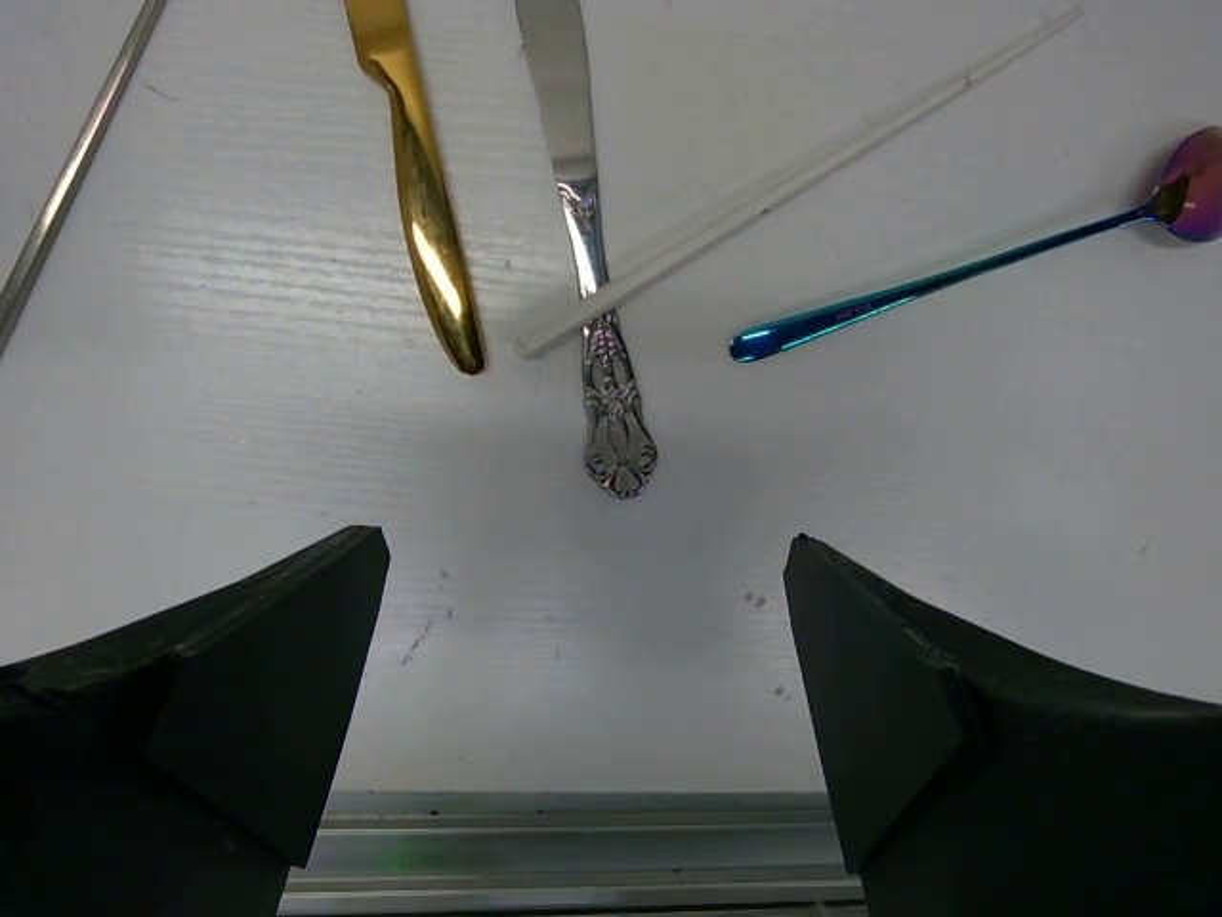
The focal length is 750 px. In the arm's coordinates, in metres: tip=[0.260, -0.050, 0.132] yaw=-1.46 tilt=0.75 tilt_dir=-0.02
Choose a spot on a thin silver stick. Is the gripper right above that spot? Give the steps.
Thin silver stick: pixel (67, 191)
Spot straight below the gripper: (552, 461)
Gap right in the picture ≈ -0.155 m
Gap up in the picture ≈ 0.089 m
Picture right, in the arm's axes = (cos(yaw), sin(yaw)) = (cos(-1.46), sin(-1.46)) = (0.111, -0.994)
Picture up, in the arm's axes = (-sin(yaw), cos(yaw)) = (0.994, 0.111)
Move = gap right · picture right + gap up · picture up = -0.155 · (0.111, -0.994) + 0.089 · (0.994, 0.111) = (0.071, 0.164) m
Goal = tip + move = (0.260, -0.050) + (0.071, 0.164) = (0.331, 0.114) m
Distance to move = √(0.071² + 0.164²) = 0.179 m
Lined up (within 0.02 m)? 0.179 ≥ 0.02, so no
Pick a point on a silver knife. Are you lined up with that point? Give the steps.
Silver knife: pixel (615, 405)
Spot straight below the gripper: (552, 461)
Gap right in the picture ≈ 0.022 m
Gap up in the picture ≈ 0.021 m
Picture right, in the arm's axes = (cos(yaw), sin(yaw)) = (cos(-1.46), sin(-1.46)) = (0.111, -0.994)
Picture up, in the arm's axes = (-sin(yaw), cos(yaw)) = (0.994, 0.111)
Move = gap right · picture right + gap up · picture up = 0.022 · (0.111, -0.994) + 0.021 · (0.994, 0.111) = (0.023, -0.020) m
Goal = tip + move = (0.260, -0.050) + (0.023, -0.020) = (0.283, -0.070) m
Distance to move = √(0.023² + (-0.020)²) = 0.030 m
Lined up (within 0.02 m)? 0.030 ≥ 0.02, so no
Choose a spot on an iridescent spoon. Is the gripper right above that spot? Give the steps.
Iridescent spoon: pixel (951, 279)
Spot straight below the gripper: (552, 461)
Gap right in the picture ≈ 0.145 m
Gap up in the picture ≈ 0.067 m
Picture right, in the arm's axes = (cos(yaw), sin(yaw)) = (cos(-1.46), sin(-1.46)) = (0.111, -0.994)
Picture up, in the arm's axes = (-sin(yaw), cos(yaw)) = (0.994, 0.111)
Move = gap right · picture right + gap up · picture up = 0.145 · (0.111, -0.994) + 0.067 · (0.994, 0.111) = (0.083, -0.137) m
Goal = tip + move = (0.260, -0.050) + (0.083, -0.137) = (0.343, -0.187) m
Distance to move = √(0.083² + (-0.137)²) = 0.160 m
Lined up (within 0.02 m)? 0.160 ≥ 0.02, so no
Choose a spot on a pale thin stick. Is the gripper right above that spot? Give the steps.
Pale thin stick: pixel (802, 172)
Spot straight below the gripper: (552, 461)
Gap right in the picture ≈ 0.087 m
Gap up in the picture ≈ 0.102 m
Picture right, in the arm's axes = (cos(yaw), sin(yaw)) = (cos(-1.46), sin(-1.46)) = (0.111, -0.994)
Picture up, in the arm's axes = (-sin(yaw), cos(yaw)) = (0.994, 0.111)
Move = gap right · picture right + gap up · picture up = 0.087 · (0.111, -0.994) + 0.102 · (0.994, 0.111) = (0.111, -0.075) m
Goal = tip + move = (0.260, -0.050) + (0.111, -0.075) = (0.371, -0.125) m
Distance to move = √(0.111² + (-0.075)²) = 0.134 m
Lined up (within 0.02 m)? 0.134 ≥ 0.02, so no
